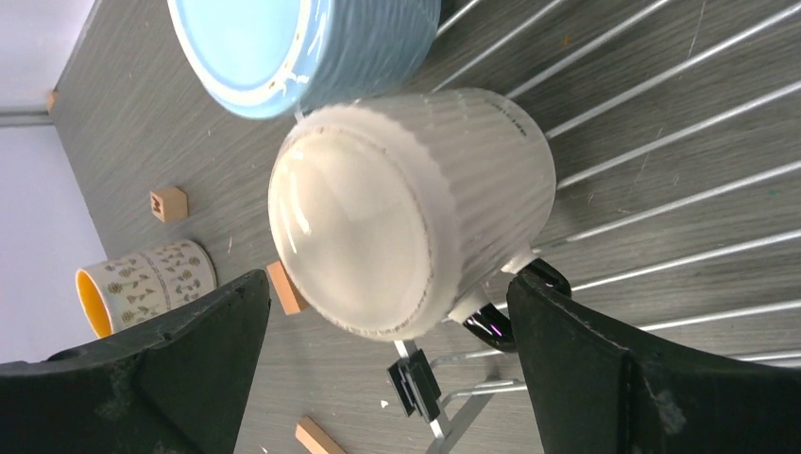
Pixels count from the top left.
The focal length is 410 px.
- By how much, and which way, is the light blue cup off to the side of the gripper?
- left: 3.6 centimeters
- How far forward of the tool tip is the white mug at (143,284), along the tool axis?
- approx. 15.1 centimeters
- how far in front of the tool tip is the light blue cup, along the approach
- approx. 6.2 centimeters
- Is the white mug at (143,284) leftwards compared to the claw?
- yes
